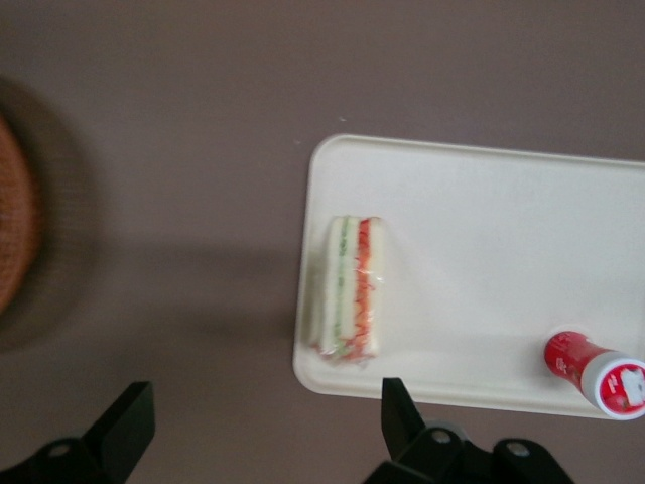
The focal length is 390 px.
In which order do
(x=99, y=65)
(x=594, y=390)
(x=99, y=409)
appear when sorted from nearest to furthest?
(x=594, y=390) < (x=99, y=65) < (x=99, y=409)

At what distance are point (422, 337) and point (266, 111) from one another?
282mm

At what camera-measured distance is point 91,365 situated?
423 millimetres

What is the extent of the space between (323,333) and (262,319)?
118 mm

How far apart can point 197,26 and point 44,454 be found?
15.71 inches

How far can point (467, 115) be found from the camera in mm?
388

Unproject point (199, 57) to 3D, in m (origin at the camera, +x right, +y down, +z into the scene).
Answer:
(-0.126, -0.189, 0.389)

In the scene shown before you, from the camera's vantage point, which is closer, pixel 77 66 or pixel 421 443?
pixel 421 443

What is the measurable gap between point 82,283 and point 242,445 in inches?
9.68

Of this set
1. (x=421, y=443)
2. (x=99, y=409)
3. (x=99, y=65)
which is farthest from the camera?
(x=99, y=409)

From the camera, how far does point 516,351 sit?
40.9 centimetres

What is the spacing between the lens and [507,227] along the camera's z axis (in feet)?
1.30

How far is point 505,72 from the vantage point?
0.38 m

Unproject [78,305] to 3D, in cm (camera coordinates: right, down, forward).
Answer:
(-26.5, 6.2, 41.6)

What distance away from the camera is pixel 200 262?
41.0 centimetres

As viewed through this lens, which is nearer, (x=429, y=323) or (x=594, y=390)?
(x=594, y=390)

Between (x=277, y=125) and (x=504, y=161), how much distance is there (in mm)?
231

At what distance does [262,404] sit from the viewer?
42.4 cm

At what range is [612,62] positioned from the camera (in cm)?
38.0

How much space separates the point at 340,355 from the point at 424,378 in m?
0.15

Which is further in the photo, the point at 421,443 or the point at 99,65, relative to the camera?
the point at 99,65

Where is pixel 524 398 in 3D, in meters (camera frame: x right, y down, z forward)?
(0.213, 0.162, 0.415)

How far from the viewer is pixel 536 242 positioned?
0.40 m
